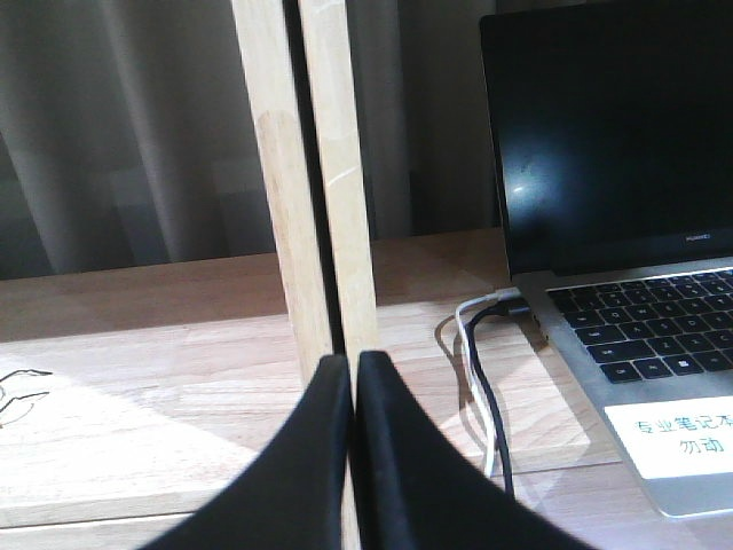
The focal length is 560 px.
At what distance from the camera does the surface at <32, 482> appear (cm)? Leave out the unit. 32.9
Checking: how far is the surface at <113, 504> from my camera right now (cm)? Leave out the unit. 31.6
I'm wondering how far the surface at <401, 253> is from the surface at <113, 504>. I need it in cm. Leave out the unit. 33.0
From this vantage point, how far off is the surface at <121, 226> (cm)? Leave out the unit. 64.1
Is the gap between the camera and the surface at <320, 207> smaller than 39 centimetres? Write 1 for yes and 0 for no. 1
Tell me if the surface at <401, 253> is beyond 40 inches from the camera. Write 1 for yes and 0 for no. 0
